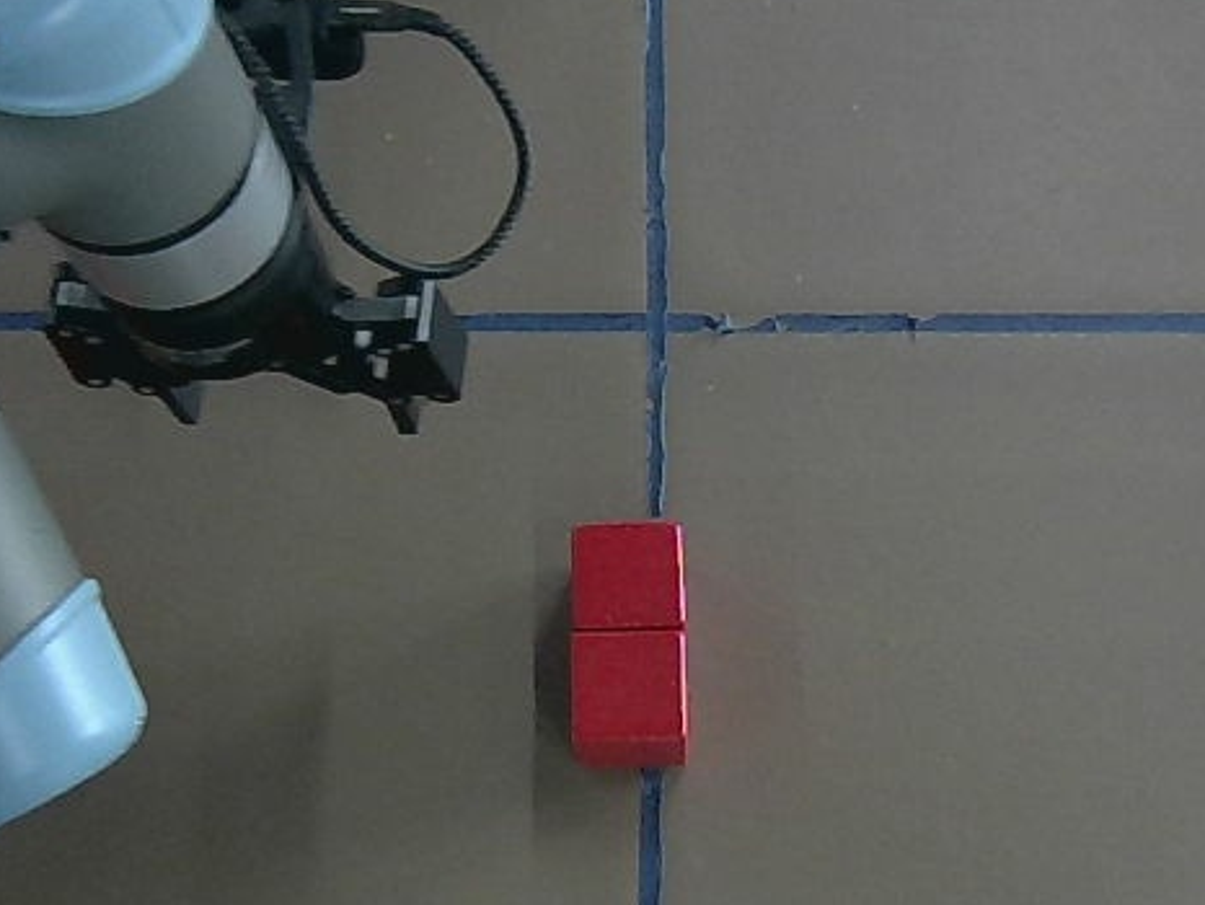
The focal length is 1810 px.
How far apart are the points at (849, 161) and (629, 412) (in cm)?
18.0
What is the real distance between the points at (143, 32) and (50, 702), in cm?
17.7
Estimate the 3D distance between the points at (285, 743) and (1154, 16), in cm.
59.0
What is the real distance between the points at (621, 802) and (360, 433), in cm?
22.2
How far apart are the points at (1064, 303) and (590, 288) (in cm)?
23.6
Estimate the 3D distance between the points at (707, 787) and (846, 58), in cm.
39.7
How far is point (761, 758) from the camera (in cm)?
82.1
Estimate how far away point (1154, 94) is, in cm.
94.4
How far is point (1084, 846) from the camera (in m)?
0.807
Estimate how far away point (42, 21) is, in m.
0.439
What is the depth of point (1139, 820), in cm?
81.6
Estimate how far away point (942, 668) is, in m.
0.835
